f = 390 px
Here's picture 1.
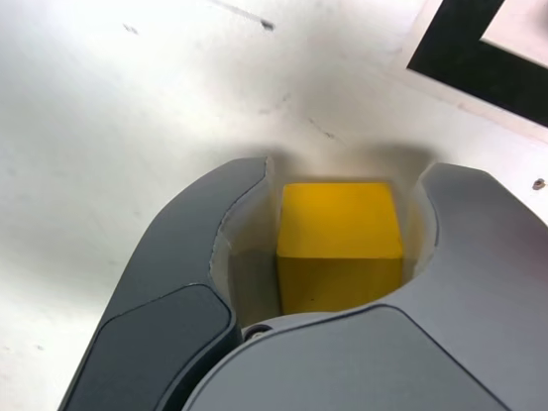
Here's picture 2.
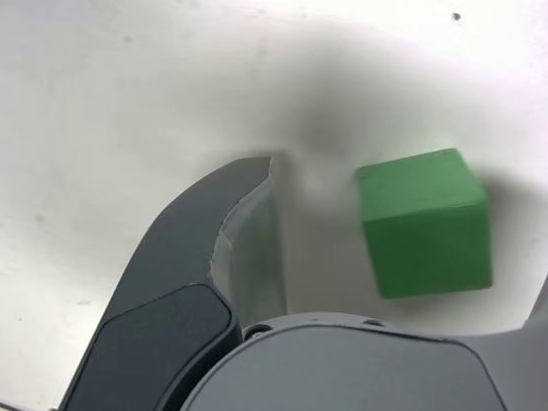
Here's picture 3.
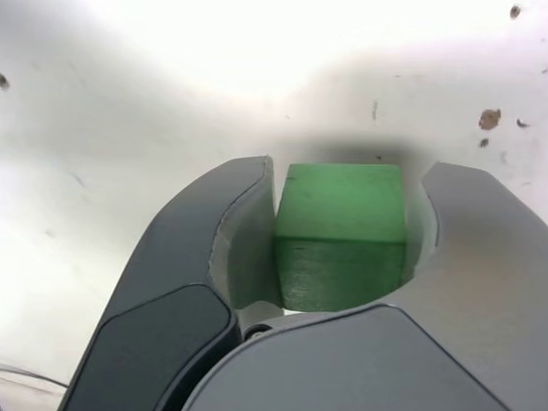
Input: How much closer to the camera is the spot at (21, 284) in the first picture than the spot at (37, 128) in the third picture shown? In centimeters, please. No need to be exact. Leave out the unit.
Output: 5
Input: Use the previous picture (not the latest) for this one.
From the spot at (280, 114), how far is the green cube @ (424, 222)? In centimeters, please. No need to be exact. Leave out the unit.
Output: 7
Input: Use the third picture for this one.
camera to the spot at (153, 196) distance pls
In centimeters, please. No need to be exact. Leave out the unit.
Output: 30
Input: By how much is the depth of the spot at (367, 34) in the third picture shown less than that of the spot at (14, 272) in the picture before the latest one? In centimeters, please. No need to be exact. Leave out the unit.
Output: 3
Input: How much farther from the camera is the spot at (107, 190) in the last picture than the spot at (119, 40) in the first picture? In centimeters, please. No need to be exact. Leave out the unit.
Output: 16
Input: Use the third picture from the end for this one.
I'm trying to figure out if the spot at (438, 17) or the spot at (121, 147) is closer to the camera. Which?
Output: spot at (438, 17)
